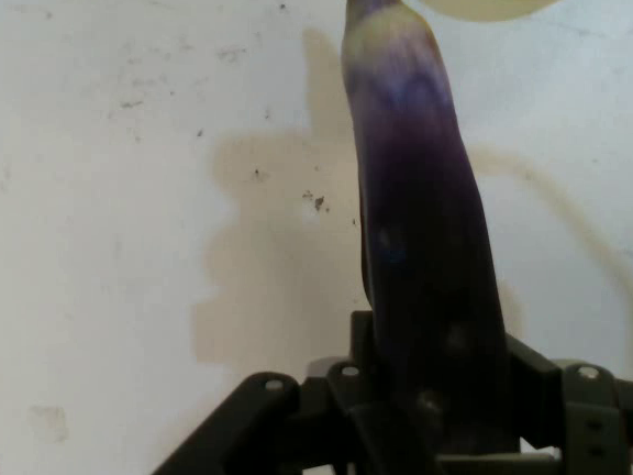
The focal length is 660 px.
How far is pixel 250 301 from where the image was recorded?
31.4 cm

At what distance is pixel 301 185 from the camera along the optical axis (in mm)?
299

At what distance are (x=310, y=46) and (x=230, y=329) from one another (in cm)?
13.6

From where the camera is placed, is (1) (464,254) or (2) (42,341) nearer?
(1) (464,254)

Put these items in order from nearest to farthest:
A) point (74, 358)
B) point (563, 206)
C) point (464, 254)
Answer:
1. point (464, 254)
2. point (563, 206)
3. point (74, 358)

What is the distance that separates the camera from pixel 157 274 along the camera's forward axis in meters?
0.319

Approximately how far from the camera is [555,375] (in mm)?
141

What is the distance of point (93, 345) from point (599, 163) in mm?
248

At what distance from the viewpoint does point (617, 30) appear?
0.267 m

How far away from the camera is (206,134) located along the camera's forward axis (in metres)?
0.302

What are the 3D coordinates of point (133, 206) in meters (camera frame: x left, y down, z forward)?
(0.087, -0.015, 0.314)

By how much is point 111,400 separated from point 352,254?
0.145 metres

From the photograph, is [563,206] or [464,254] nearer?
[464,254]

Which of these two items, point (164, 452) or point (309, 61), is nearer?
point (309, 61)

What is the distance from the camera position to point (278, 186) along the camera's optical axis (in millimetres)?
301

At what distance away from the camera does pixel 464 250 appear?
153 millimetres

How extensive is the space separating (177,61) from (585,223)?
7.49 inches

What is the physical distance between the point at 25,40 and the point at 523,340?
264mm

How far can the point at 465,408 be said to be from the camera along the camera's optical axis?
5.78 inches

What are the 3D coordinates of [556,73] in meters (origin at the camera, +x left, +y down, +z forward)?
(-0.097, -0.067, 0.274)

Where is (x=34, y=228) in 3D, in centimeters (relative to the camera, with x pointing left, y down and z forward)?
(13.8, -0.5, 32.5)

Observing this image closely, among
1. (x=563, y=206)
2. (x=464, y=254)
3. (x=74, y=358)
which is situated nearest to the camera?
(x=464, y=254)

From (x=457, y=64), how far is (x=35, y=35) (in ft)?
0.628
